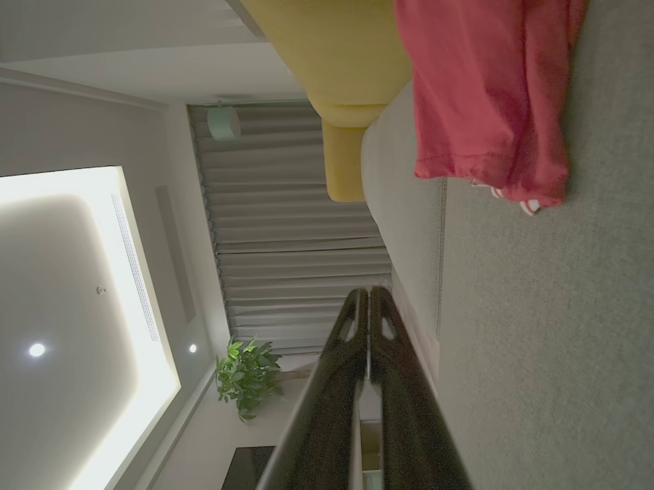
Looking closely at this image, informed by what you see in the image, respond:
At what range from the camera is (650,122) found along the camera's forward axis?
0.11 metres

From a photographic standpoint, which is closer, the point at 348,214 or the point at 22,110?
the point at 22,110

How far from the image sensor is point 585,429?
0.14 m

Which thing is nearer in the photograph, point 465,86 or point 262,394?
point 465,86

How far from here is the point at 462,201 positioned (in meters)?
0.31

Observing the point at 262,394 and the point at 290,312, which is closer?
the point at 262,394

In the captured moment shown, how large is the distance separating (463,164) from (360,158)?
2526mm

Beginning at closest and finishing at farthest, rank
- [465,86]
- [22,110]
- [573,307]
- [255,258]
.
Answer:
[573,307] → [465,86] → [22,110] → [255,258]

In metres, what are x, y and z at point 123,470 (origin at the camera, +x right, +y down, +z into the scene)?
(-1.473, 1.633, 2.422)

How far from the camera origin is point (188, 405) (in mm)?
3444

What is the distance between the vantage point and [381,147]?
1.22m

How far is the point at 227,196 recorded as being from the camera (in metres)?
3.85

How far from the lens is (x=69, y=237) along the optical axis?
91.28 inches

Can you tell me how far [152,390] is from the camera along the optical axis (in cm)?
295.3

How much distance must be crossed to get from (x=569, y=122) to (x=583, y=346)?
109 millimetres

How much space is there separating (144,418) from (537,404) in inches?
132.77

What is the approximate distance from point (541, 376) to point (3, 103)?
108.97 inches

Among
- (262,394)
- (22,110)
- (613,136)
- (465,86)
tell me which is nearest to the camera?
(613,136)

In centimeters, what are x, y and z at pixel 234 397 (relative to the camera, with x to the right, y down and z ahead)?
(-91.7, 152.0, 335.3)

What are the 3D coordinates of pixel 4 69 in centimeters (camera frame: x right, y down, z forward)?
(-164.5, -90.0, 187.7)

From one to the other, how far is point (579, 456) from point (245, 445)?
337.5 centimetres

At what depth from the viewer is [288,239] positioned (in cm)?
391.9

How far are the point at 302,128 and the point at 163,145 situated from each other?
1.36 meters
